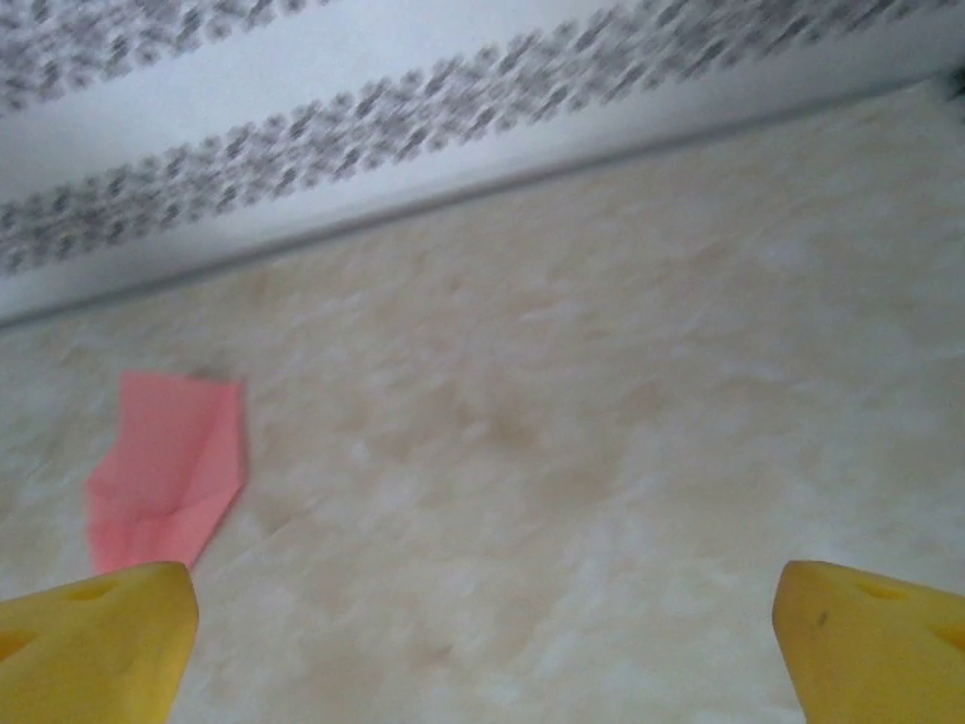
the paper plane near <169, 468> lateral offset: Left 22.6 cm
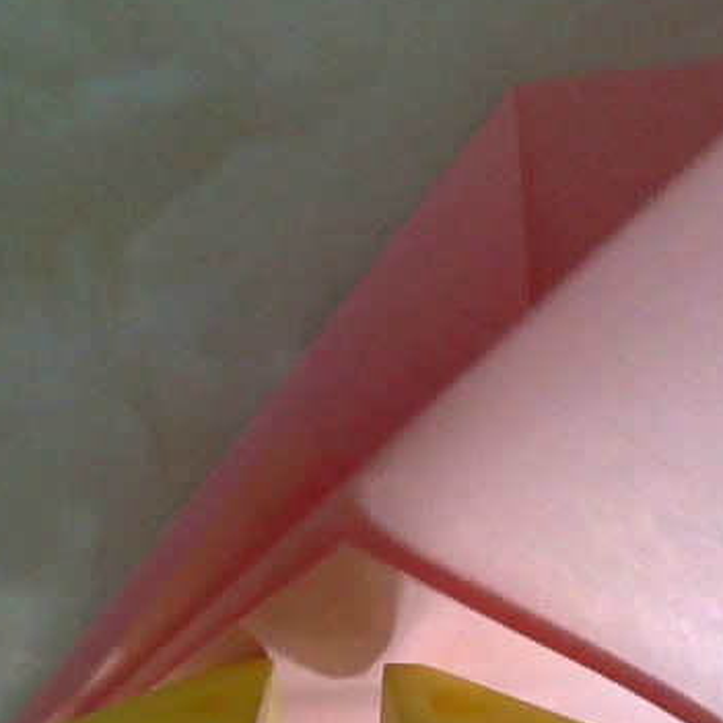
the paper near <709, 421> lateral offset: Right 4.7 cm
